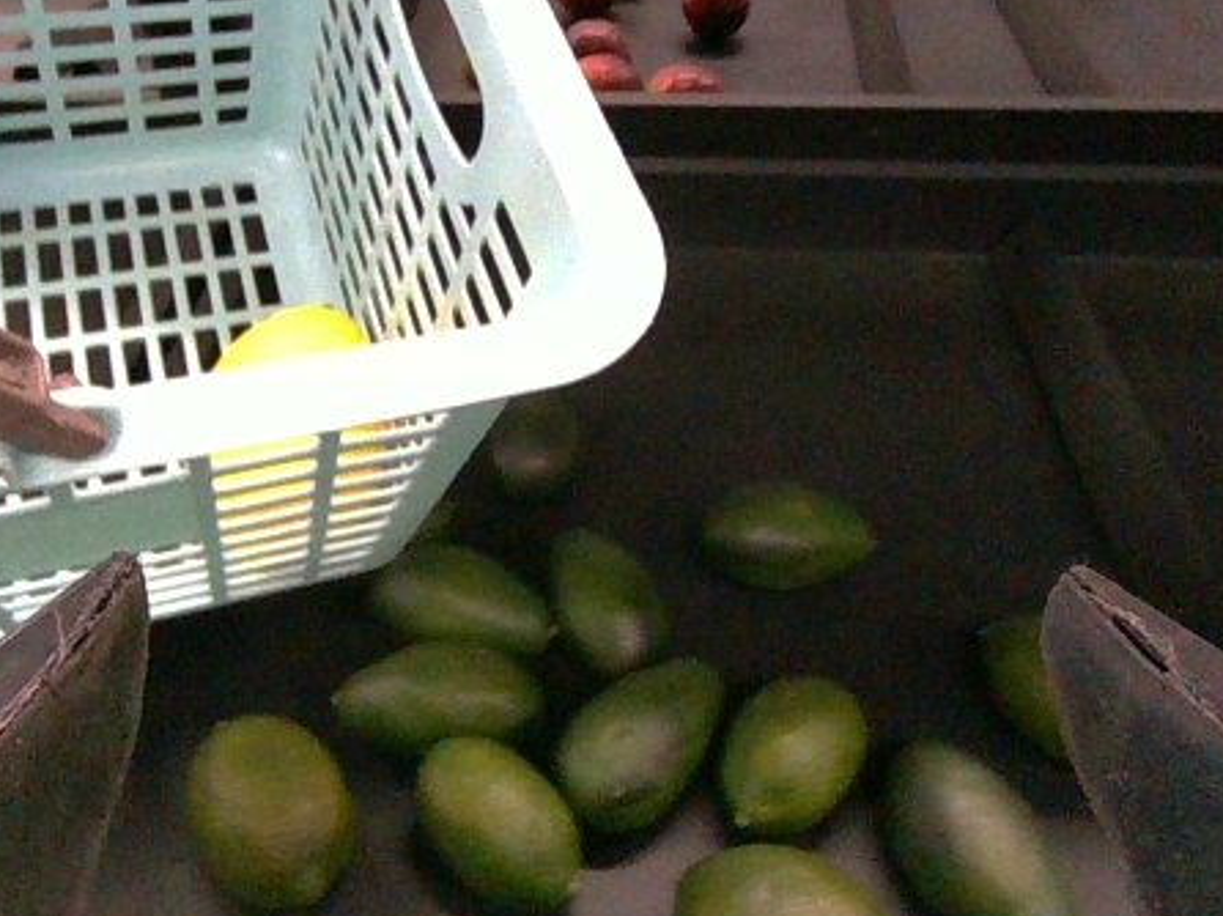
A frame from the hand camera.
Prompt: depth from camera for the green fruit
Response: 40.1 cm.

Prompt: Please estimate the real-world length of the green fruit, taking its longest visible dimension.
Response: 7.3 cm.

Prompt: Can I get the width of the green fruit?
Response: 4.9 cm.

